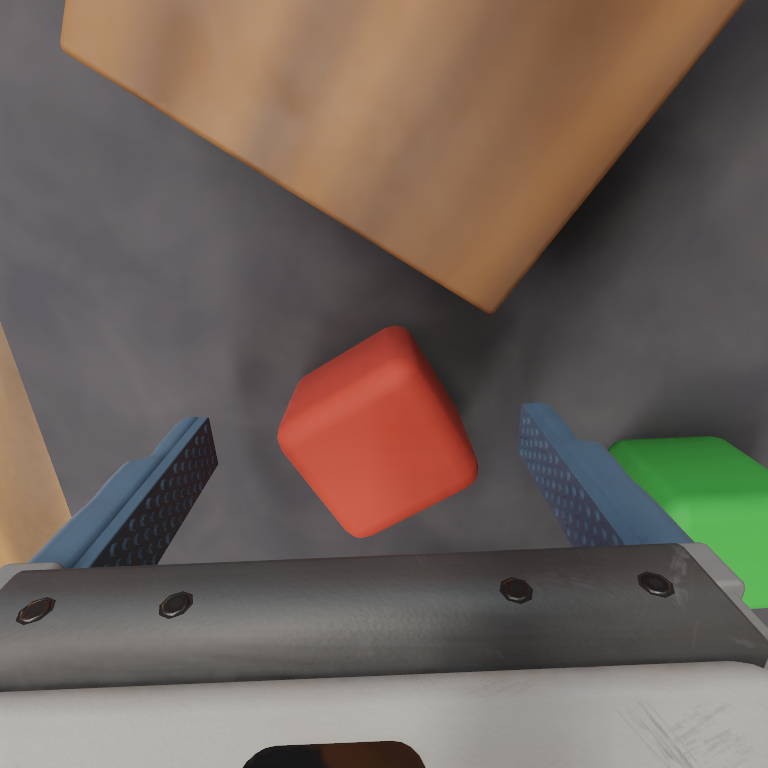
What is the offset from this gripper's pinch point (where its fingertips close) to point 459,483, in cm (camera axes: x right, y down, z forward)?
(3.2, 1.5, -1.1)

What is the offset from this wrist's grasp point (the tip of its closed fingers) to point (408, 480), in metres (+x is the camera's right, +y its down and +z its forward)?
(0.015, 0.014, -0.012)

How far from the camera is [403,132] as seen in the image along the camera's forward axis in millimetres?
110

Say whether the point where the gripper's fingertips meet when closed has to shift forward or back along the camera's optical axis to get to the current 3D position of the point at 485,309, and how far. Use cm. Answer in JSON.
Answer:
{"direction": "back", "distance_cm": 2.9}

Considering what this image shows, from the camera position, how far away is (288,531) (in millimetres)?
219

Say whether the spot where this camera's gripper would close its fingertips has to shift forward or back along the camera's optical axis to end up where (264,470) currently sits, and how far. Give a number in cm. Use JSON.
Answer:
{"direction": "forward", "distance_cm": 4.3}

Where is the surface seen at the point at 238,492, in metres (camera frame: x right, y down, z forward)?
(-0.068, 0.051, 0.210)

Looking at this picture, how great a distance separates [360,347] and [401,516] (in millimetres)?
65

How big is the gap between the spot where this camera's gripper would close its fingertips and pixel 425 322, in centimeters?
5.2

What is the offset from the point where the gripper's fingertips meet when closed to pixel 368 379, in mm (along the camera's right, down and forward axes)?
(1, -20, -22)

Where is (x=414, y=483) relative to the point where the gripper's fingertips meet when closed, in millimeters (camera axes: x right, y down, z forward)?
(17, 15, -12)

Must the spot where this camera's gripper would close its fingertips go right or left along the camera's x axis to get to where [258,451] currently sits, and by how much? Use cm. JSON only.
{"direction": "left", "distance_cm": 5.0}

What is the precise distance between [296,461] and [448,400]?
0.209 ft

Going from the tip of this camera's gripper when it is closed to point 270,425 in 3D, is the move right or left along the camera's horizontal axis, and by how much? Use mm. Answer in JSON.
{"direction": "left", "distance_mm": 44}

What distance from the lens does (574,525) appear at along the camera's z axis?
116 millimetres

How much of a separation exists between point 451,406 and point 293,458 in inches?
2.51

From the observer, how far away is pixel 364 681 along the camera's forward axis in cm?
5.5

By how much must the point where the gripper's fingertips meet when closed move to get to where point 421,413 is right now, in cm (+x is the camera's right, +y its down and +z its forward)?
(1.8, -0.9, -2.1)

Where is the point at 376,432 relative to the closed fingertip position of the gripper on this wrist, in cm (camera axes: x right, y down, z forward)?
(0.4, -0.3, -1.9)

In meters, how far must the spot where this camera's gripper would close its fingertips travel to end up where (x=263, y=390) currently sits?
0.056
